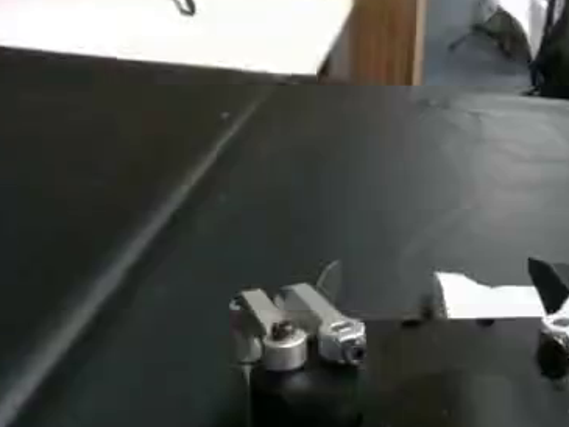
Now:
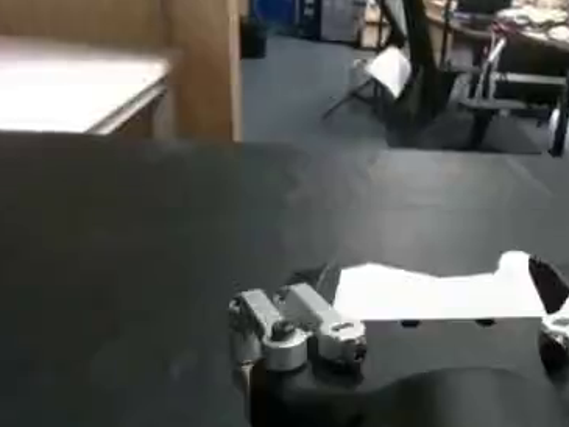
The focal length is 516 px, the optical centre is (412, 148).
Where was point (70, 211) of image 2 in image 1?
[366, 167]
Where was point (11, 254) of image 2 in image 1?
[340, 215]
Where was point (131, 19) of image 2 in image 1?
out of view
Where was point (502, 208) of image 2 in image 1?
out of view
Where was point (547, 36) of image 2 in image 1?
out of view
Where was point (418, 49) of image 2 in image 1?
out of view
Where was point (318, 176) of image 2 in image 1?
out of view
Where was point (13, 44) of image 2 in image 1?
out of view
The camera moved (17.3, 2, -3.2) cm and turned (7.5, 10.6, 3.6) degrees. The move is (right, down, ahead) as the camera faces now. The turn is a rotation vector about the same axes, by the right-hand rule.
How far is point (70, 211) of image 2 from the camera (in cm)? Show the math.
In image 1: (366, 167)
Lens distortion: small
With the camera's turn undone = (366, 167) rotated by (-7.5, -10.6, -3.6) degrees = (269, 243)
Shift in x = 269 − 70 = 199 px
Pixels from centre = 269 − 412 = -143 px
Depth = (focal length × move right − pixels from centre × move ahead) / shift = (516 × 17.3 − (-143) × (-3.2)) / 199 = (8926.8 − 457.6) / 199 = 8469.2 / 199 = 42.6 cm
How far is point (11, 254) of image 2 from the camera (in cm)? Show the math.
In image 1: (340, 215)
Lens distortion: small
With the camera's turn undone = (340, 215) rotated by (-7.5, -10.6, -3.6) degrees = (242, 298)
Shift in x = 242 − 11 = 231 px
Pixels from centre = 242 − 412 = -170 px
Depth = (focal length × move right − pixels from centre × move ahead) / shift = (516 × 17.3 − (-170) × (-3.2)) / 231 = (8926.8 − 544) / 231 = 8382.8 / 231 = 36.3 cm
